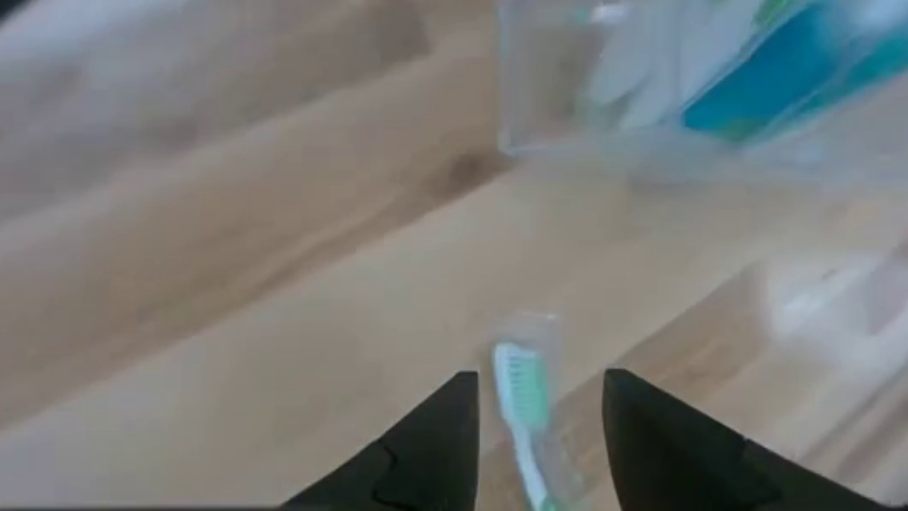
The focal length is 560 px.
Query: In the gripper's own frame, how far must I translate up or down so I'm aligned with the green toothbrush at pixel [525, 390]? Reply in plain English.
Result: It's 4.8 centimetres down.
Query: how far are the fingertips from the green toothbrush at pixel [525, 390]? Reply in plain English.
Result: Something like 9.6 centimetres.
